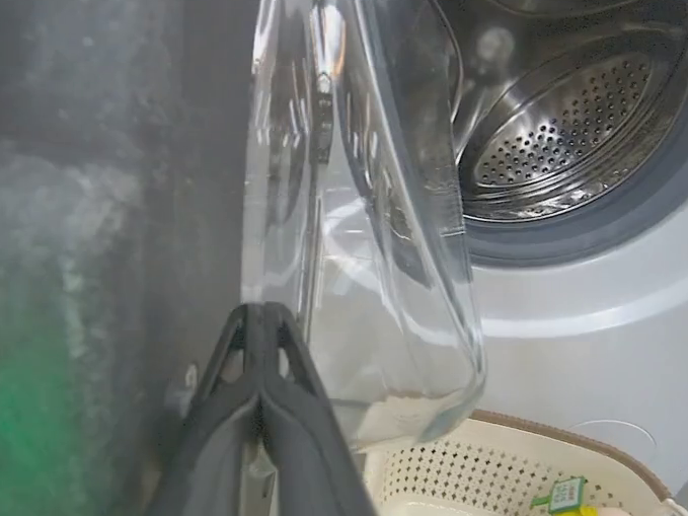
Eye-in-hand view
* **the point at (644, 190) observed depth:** 51.4 centimetres
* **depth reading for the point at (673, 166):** 49.5 centimetres
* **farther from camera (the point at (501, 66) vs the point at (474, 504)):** the point at (501, 66)
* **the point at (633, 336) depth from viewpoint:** 55.3 centimetres
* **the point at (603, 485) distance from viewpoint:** 55.9 centimetres
